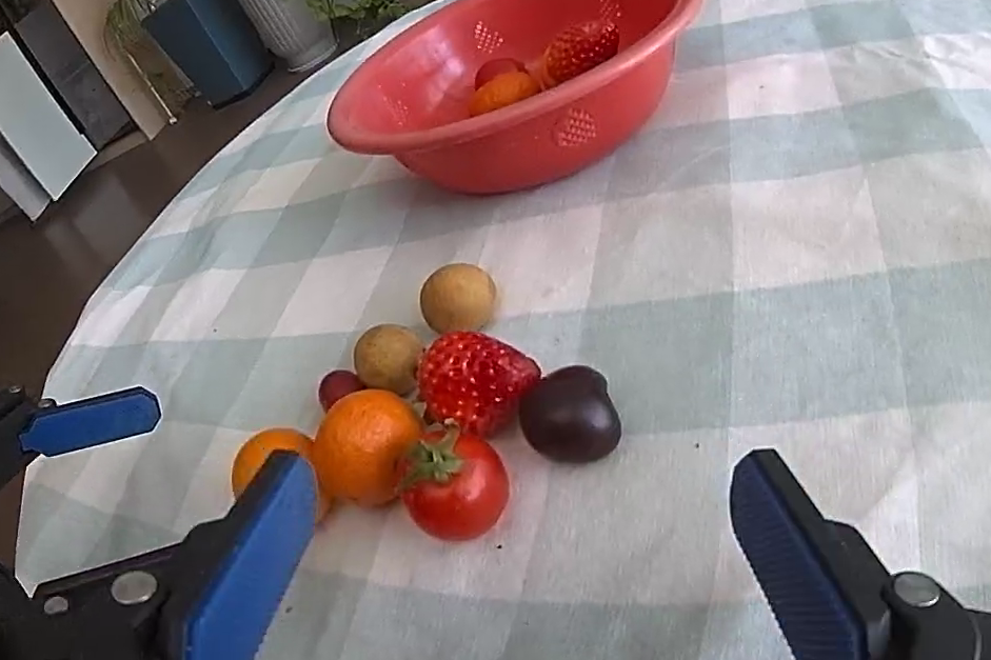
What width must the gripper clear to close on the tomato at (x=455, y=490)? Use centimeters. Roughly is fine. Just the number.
3
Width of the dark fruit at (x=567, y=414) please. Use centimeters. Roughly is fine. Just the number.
3
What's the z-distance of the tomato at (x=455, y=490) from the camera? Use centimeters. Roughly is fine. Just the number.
17
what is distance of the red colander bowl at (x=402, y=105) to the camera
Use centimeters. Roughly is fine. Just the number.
36
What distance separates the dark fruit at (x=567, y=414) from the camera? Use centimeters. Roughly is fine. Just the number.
18
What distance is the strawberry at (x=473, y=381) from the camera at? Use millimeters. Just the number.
191
